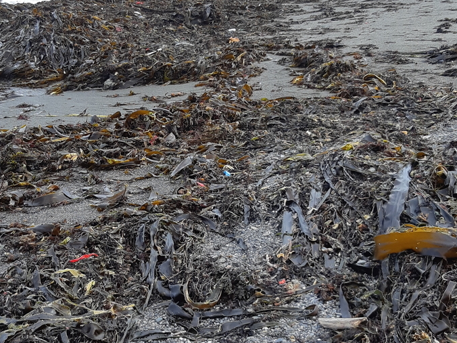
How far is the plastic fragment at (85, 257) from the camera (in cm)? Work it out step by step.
Opposite edges: (69, 262), (97, 254)
Physical size ≈ 13.5 cm
Apparent size = √((97 - 69)² + (262 - 254)²) = 29 px
Focal length ≈ 610 px
Depth = focal length · physical size / apparent size = 610 · 13.5 / 29 = 284.0 cm
